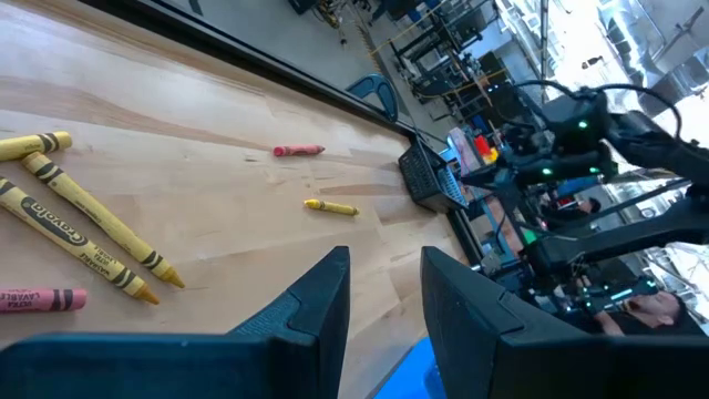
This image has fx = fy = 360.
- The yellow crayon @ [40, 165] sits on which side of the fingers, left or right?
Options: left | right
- left
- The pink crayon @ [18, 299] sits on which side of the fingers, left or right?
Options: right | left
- left
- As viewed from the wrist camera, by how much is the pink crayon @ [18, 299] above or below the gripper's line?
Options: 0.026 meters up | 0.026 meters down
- 0.026 meters down
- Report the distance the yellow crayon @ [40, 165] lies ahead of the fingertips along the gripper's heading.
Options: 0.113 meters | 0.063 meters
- 0.063 meters
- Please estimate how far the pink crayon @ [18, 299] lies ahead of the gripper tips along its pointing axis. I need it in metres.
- 0.018 meters
